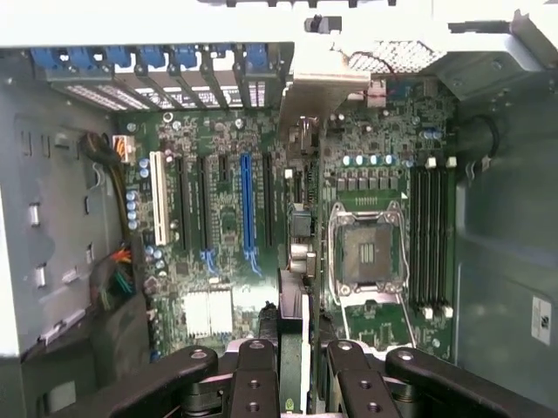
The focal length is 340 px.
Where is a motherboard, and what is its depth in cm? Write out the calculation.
Position in the image: (342, 204)
Edges: (128, 219), (453, 219)
Size in pixels = 453 - 128 = 325 px
Physical size ≈ 31.6 cm
Depth = focal length · physical size / size in pixels = 340 · 31.6 / 325 = 33.1 cm
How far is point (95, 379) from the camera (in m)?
0.223
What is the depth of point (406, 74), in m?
0.296
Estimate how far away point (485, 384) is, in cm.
8.5
